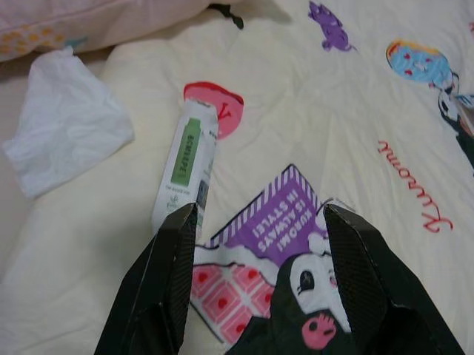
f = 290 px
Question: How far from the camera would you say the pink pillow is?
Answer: About 239 mm from the camera.

